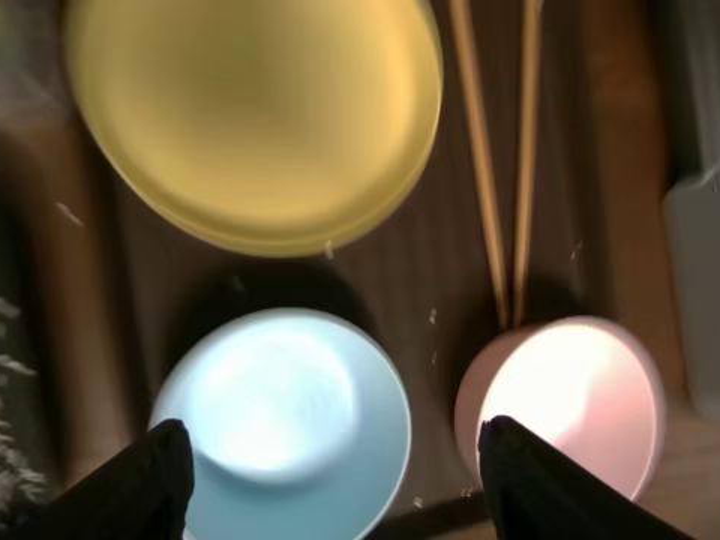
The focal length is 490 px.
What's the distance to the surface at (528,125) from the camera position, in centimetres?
It's roughly 31.5 centimetres from the lens.

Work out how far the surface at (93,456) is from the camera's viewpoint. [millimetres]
Somewhere near 236 millimetres.

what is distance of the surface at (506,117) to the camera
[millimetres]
312 millimetres or so.

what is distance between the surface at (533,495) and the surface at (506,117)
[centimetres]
approx 27.8 centimetres

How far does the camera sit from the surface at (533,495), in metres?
About 0.076 metres from the camera.

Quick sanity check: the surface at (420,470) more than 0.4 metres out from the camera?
Nope

